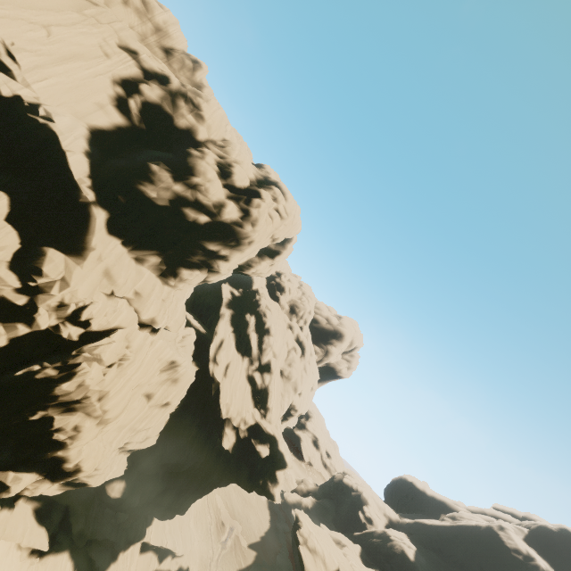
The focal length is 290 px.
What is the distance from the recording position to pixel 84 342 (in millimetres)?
19781

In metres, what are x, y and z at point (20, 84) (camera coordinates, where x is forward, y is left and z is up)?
(19.86, 18.40, 13.99)

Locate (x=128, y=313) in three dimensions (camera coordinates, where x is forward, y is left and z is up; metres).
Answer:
(22.00, 12.07, -2.17)

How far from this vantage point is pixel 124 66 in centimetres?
2623

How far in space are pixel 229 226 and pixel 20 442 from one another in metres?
22.6

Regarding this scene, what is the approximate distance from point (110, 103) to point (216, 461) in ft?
134

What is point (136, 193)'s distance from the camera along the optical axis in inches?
896

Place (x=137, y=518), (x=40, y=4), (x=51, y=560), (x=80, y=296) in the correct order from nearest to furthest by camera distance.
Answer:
(x=80, y=296), (x=40, y=4), (x=51, y=560), (x=137, y=518)

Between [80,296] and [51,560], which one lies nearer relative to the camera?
[80,296]

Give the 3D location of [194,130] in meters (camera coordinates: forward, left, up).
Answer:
(28.86, 9.15, 15.65)

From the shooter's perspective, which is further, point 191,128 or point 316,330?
point 316,330

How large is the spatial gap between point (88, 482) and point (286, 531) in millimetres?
54474

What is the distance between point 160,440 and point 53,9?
40754mm

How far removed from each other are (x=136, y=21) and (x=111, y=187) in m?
21.2

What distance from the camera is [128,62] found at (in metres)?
26.5

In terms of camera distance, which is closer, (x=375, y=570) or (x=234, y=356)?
(x=234, y=356)

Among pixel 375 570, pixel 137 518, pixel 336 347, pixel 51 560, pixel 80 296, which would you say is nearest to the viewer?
pixel 80 296

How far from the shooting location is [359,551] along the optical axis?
54.1 metres

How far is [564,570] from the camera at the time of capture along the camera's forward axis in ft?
177

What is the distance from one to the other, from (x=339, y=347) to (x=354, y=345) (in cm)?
888

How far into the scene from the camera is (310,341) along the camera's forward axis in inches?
2163

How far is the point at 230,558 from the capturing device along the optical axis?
163 ft

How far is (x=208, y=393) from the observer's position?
3784 cm
